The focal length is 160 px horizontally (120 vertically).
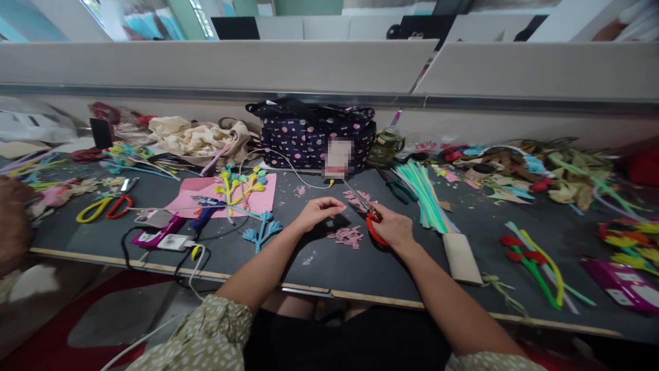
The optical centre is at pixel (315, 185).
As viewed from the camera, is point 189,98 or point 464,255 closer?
point 464,255

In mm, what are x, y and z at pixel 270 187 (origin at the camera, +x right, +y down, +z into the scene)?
(-149, 9, 533)

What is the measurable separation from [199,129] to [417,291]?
843 millimetres

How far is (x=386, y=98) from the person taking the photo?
0.463 m

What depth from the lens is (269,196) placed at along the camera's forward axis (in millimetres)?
505

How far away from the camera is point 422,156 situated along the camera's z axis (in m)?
0.582

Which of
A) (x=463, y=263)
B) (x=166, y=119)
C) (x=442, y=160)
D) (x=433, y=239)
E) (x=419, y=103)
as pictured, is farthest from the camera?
(x=442, y=160)

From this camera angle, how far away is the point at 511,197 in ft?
1.678

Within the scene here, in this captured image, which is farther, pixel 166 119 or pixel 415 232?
pixel 166 119

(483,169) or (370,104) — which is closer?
(370,104)

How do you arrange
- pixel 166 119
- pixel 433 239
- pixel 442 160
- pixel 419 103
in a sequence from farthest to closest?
1. pixel 442 160
2. pixel 166 119
3. pixel 419 103
4. pixel 433 239

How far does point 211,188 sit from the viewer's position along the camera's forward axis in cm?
53.4

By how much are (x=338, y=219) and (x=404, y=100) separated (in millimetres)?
472

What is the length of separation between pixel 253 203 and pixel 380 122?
79.2 centimetres

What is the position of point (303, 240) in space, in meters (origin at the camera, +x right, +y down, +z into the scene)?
(-0.031, 0.176, 0.393)

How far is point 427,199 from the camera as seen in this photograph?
459 millimetres

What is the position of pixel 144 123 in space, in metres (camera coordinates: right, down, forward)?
(-0.595, -0.282, 0.564)

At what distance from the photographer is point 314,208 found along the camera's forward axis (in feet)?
1.188

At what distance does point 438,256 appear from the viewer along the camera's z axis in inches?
14.65

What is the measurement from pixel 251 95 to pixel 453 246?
94.8 centimetres

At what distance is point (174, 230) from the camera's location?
430 mm

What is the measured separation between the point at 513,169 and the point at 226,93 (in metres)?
1.146

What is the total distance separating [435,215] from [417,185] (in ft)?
0.436
